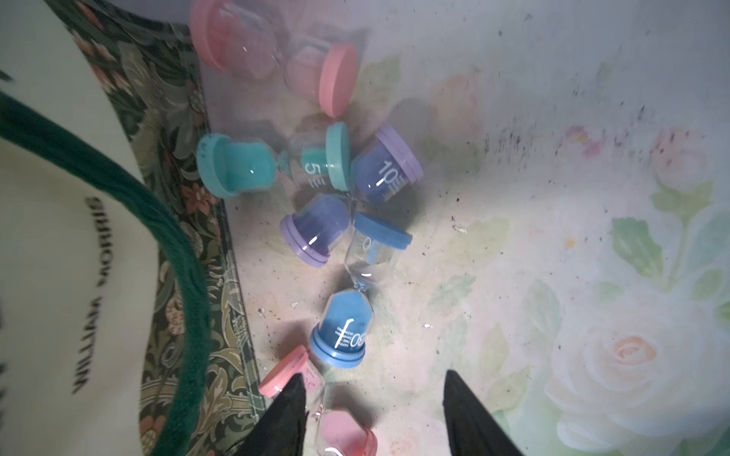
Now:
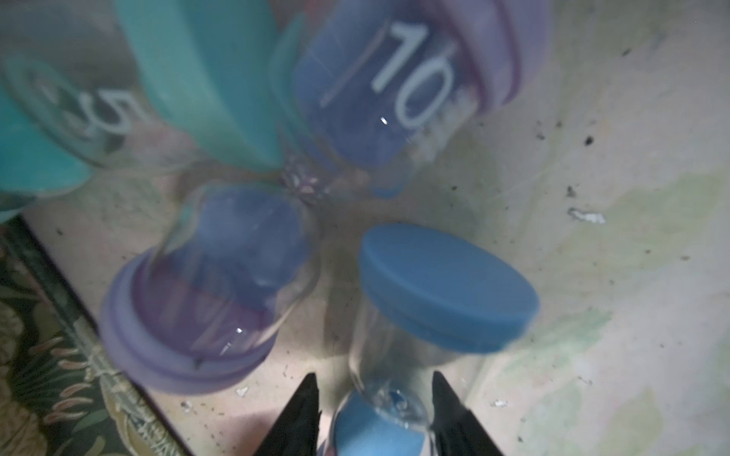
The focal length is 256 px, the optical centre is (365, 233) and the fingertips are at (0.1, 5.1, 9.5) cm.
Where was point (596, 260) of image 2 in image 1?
[465, 250]
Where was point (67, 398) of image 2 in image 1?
[208, 292]
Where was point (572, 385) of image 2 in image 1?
[462, 317]
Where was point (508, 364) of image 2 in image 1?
[430, 300]
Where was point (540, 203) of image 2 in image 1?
[441, 221]
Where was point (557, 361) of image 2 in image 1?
[453, 301]
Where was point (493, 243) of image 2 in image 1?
[422, 236]
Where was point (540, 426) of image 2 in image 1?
[448, 344]
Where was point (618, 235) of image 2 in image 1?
[473, 239]
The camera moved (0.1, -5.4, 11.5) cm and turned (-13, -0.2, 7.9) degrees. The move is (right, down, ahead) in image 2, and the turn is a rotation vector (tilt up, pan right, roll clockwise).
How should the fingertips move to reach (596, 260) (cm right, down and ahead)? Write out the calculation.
In image 1: (465, 250)
Lens distortion: small
Corrected for the turn = (465, 250) rotated by (13, 0.2, -7.9) degrees = (465, 177)
Disparity in x = 465 - 596 = -131 px
Pixels from centre = 465 - 365 = 100 px
Depth = (focal length × move right - pixels from centre × move ahead) / disparity = (256 × 0.1 - 100 × 11.5) / (-131) = (25.6 - 1150) / (-131) = -1124.4 / (-131) = 8.6 cm
Right of the camera = (x - centre x) × depth / focal length = (596 - 365) × 8.6 / 256 = 7.8 cm
Down from the camera = (y - centre y) × depth / focal length = (260 - 233) × 8.6 / 256 = 0.9 cm
Offset = (right, down, depth) - fingertips = (7.8, 0.9, 8.6) - (0.1, 5.1, 9.5) = (7.7, -4.2, -0.9) cm
Is that point where the fingertips would close? no
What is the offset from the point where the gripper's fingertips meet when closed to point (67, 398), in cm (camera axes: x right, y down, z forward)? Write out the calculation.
In image 1: (208, 292)
Lens distortion: small
Corrected for the turn = (208, 292) rotated by (13, 0.2, -7.9) degrees = (220, 253)
Disparity in x = 220 - 67 = 153 px
Pixels from centre = 220 - 365 = -145 px
Depth = (focal length × move right - pixels from centre × move ahead) / disparity = (256 × 0.1 - (-145) × 11.5) / 153 = (25.6 - (-1667.5)) / 153 = 1693.1 / 153 = 11.1 cm
Right of the camera ≈ -13.0 cm
Down from the camera ≈ 6.7 cm
Offset = (right, down, depth) - fingertips = (-13.0, 6.7, 11.1) - (0.1, 5.1, 9.5) = (-13.1, 1.6, 1.6) cm
Is that point where the fingertips would close? no
